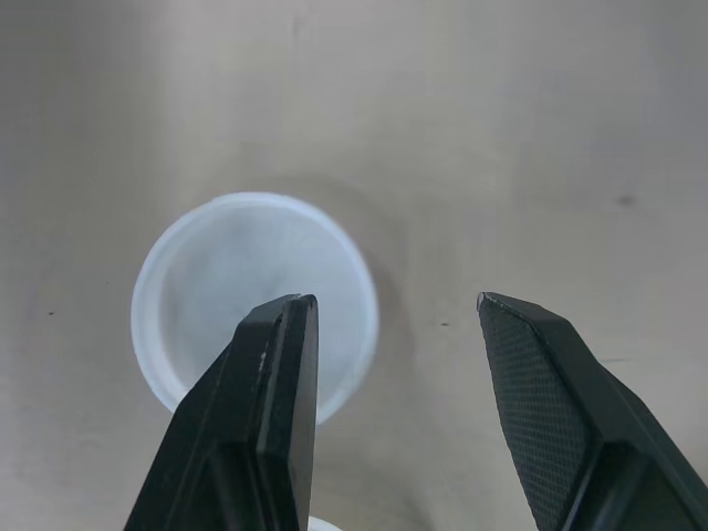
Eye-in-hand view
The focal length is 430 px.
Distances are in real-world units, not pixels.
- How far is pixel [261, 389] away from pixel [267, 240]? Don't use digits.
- Two inches
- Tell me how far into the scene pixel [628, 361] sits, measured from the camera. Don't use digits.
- Four inches
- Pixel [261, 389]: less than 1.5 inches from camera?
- No
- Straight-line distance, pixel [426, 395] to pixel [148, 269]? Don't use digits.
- Three inches
